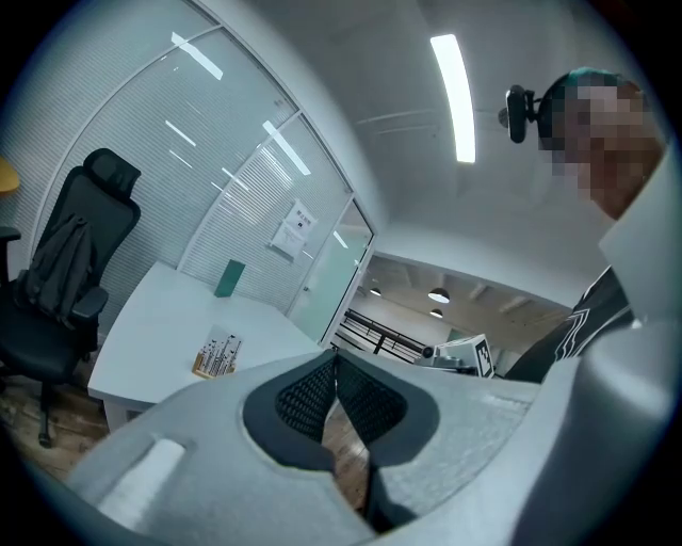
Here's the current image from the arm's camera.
* **direct distance point 262,154–point 383,275 (metres):** 5.25
* **nearest to cam (point 262,154|point 383,275):** point 262,154
* **point 425,219 observed depth (metres):** 2.42
* **real distance point 425,219 to point 423,186 (metres):** 0.68
* **Distance (point 377,307, point 348,275) (metres):** 3.94
* **distance from camera to point 377,307 (metres):** 5.85
* **point 423,186 distance to camera (metres):** 2.51
